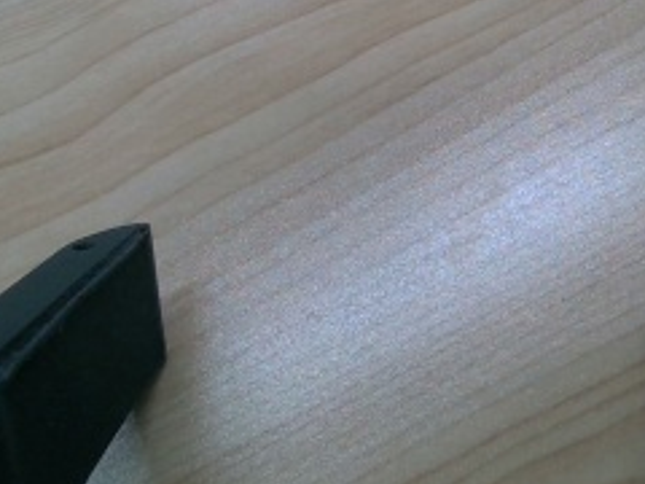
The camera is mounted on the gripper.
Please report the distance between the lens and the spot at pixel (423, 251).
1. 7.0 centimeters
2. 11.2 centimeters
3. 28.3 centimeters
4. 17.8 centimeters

2. 11.2 centimeters

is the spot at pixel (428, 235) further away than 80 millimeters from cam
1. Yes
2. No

1. Yes

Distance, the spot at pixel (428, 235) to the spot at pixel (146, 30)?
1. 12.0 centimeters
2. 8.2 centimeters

2. 8.2 centimeters

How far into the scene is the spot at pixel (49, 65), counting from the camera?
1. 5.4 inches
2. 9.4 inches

1. 5.4 inches

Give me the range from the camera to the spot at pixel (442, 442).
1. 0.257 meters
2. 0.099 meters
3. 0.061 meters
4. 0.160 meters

2. 0.099 meters

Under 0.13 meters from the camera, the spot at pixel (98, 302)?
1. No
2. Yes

2. Yes

